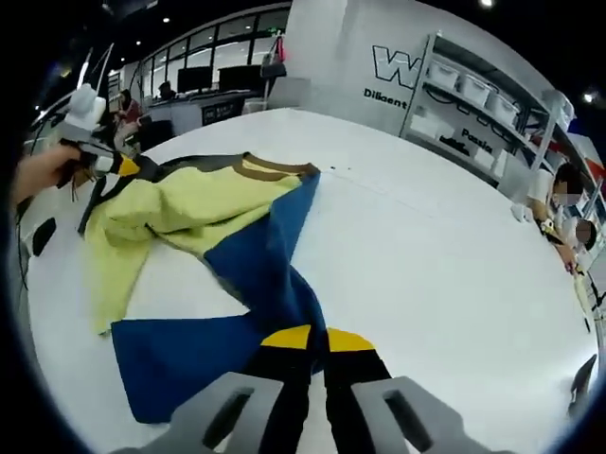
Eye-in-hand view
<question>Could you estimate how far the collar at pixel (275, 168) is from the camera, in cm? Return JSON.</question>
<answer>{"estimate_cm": 30.6}</answer>
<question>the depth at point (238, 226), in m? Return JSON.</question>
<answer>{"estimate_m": 0.200}</answer>
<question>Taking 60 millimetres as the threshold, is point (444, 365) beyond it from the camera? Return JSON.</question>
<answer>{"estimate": true}</answer>
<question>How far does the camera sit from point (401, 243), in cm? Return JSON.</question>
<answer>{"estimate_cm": 23.1}</answer>
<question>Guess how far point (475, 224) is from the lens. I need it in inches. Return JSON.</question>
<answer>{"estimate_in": 12.5}</answer>
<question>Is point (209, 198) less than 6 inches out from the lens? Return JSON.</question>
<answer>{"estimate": false}</answer>
